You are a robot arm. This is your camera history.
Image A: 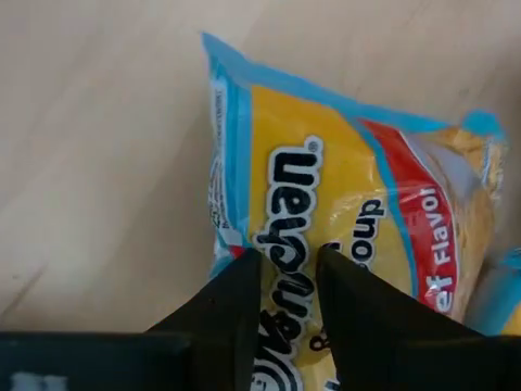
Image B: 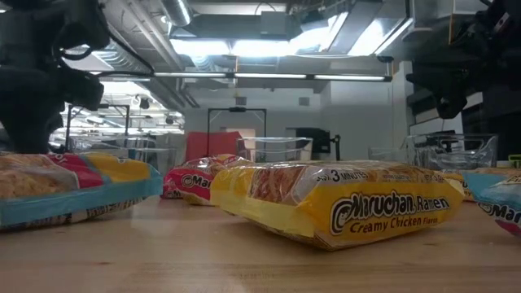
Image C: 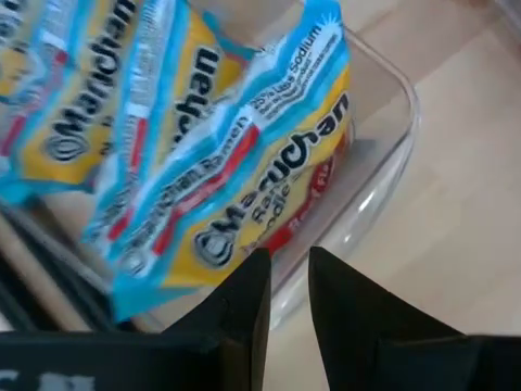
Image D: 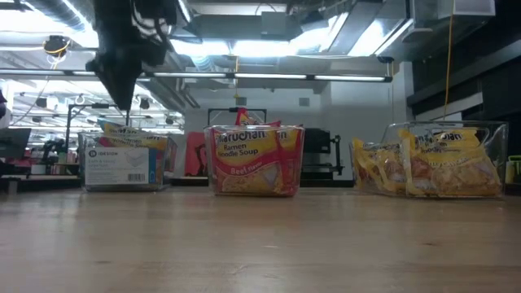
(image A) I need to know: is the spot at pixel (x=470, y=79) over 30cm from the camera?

No.

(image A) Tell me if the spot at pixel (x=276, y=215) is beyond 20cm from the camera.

No.

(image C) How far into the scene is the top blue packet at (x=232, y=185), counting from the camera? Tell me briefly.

13.9cm, roughly.

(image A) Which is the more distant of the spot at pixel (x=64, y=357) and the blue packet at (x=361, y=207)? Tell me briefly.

Farther: the blue packet at (x=361, y=207)

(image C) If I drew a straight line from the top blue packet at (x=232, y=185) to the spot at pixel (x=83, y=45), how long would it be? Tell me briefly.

Just about 10.3cm.

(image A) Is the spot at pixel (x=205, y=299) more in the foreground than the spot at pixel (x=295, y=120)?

Yes.

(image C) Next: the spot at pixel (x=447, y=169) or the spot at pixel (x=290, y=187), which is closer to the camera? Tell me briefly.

The spot at pixel (x=290, y=187), I think.

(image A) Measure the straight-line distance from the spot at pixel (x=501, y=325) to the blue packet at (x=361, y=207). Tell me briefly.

Approximately 8.5cm.

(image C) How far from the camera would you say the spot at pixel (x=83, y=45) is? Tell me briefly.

16.6cm.

